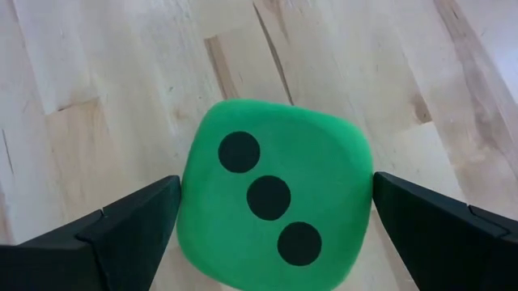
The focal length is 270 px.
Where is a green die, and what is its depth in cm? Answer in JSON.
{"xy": [275, 190], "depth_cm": 10.5}
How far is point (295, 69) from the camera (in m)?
0.188
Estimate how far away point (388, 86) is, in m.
0.184
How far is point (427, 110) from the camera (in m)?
0.181
